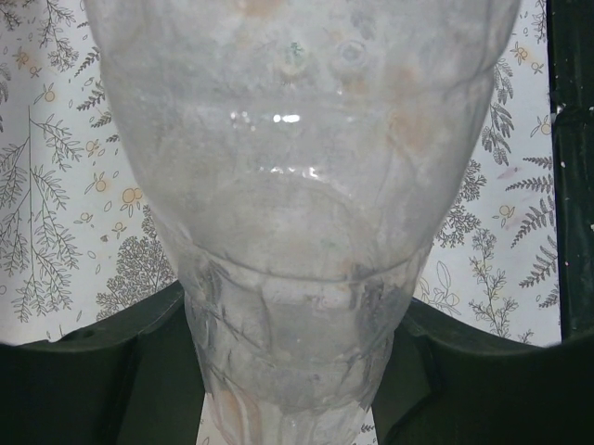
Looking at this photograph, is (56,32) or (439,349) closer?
(439,349)

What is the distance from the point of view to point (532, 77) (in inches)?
11.14

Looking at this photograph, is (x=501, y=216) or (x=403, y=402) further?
(x=501, y=216)

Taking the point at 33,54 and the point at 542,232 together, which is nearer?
the point at 542,232

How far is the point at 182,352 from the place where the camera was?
9.8 cm

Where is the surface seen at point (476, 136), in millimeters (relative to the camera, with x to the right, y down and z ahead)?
(143, -68, 276)

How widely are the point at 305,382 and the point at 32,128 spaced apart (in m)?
0.314

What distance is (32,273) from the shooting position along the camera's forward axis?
275 mm

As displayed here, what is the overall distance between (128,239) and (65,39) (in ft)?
0.583

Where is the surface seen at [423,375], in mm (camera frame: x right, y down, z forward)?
(27, 30, 73)

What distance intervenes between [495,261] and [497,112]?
0.381 feet

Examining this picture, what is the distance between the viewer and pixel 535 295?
0.863 feet

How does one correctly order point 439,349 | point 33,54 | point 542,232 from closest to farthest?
point 439,349
point 542,232
point 33,54

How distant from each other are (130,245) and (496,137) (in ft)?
0.958

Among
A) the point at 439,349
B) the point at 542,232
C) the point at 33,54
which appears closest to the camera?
the point at 439,349

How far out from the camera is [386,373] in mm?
96

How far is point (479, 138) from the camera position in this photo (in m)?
0.281

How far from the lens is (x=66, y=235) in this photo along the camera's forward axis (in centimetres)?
27.8

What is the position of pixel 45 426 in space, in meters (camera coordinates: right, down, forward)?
(-0.032, 0.027, 0.047)

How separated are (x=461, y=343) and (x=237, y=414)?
0.223 ft

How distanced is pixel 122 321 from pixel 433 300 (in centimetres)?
23.3

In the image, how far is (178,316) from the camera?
97 millimetres

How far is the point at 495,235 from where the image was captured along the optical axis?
10.59 inches
